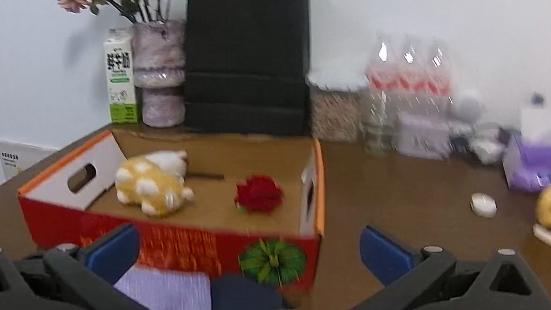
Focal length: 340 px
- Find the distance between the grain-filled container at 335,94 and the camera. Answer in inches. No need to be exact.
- 25 inches, roughly.
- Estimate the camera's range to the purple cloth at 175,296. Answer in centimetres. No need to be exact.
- Close to 23 centimetres.
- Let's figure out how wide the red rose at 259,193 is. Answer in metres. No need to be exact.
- Close to 0.06 metres.
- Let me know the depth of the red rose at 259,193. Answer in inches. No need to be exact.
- I'd say 17 inches.
